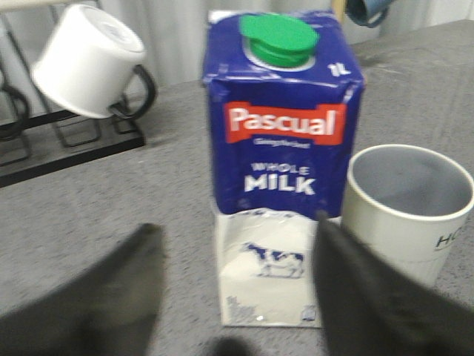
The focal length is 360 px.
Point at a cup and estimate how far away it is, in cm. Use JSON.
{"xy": [91, 57], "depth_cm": 35.1}
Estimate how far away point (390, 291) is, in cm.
7.8
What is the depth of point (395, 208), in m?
0.29
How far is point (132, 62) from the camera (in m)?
0.38
